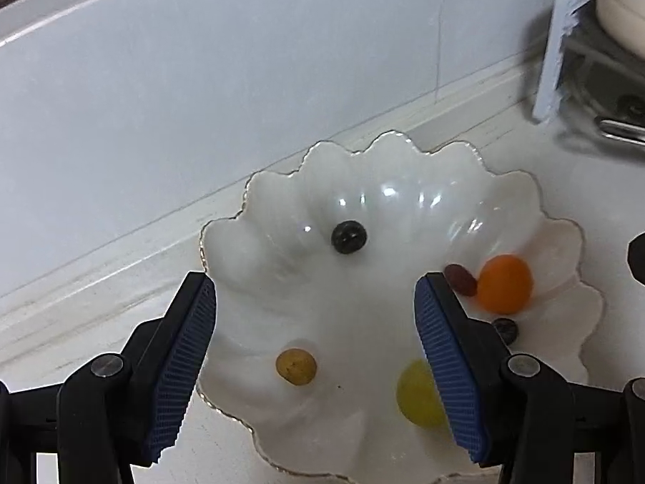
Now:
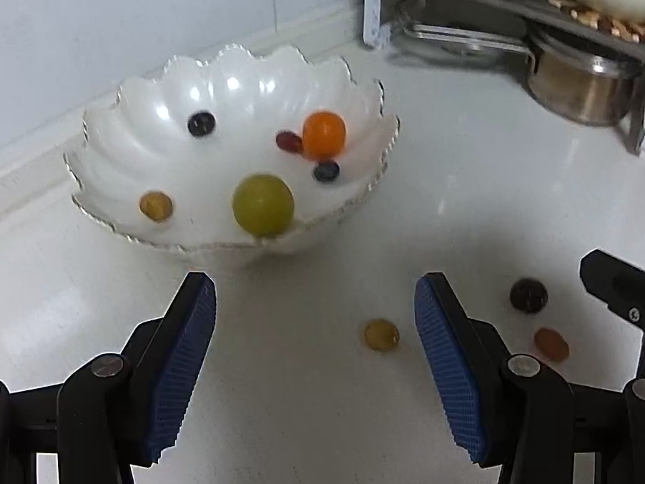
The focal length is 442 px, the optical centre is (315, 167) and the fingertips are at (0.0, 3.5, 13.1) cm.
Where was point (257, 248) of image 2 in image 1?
[428, 457]
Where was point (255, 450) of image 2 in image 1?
out of view
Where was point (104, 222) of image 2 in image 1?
[241, 422]
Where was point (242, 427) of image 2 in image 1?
out of view
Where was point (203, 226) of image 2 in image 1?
[354, 391]
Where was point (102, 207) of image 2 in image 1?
[230, 368]
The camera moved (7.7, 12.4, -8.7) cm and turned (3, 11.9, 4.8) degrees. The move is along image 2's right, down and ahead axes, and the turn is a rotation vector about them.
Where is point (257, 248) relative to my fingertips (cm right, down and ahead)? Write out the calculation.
Match in image 1: (428, 457)
Lens distortion: too large to triangulate
Estimated depth ≈ 27.7 cm
Right of the camera = (x - centre x) × depth / focal length = (257 - 315) × 27.7 / 442 = -3.6 cm
Down from the camera = (y - centre y) × depth / focal length = (248 - 167) × 27.7 / 442 = 5.1 cm
Offset = (right, down, depth) - fingertips = (-3.6, 5.1, 27.7) - (0.0, 3.5, 13.1) = (-3.6, 1.6, 14.6) cm
Between the fingers? no
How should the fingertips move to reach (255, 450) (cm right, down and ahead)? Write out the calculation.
Match in image 1: out of view, so can't triangulate
Estimated depth ≈ 22.6 cm
Right of the camera ≈ -3.6 cm
Down from the camera ≈ 17.1 cm
Offset = (right, down, depth) - fingertips = (-3.6, 17.1, 22.6) - (0.0, 3.5, 13.1) = (-3.6, 13.6, 9.5) cm
Between the fingers? no
